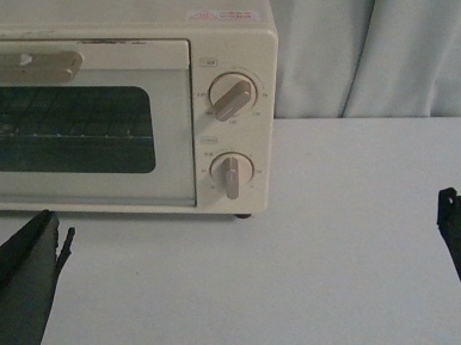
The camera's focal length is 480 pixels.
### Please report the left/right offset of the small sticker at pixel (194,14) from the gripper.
Close to 0.008 m left.

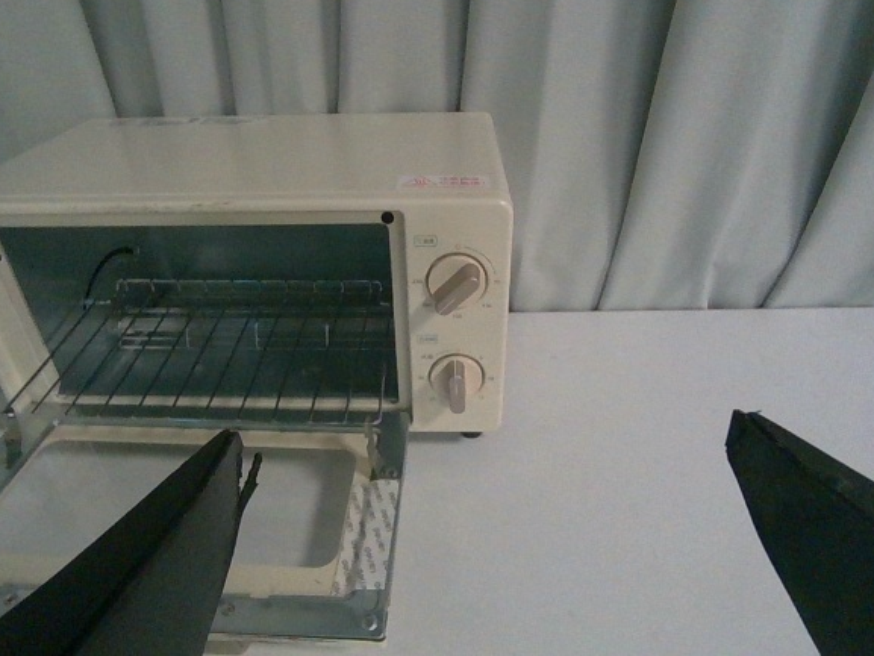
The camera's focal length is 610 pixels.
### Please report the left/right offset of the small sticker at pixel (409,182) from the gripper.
Close to 0.011 m left.

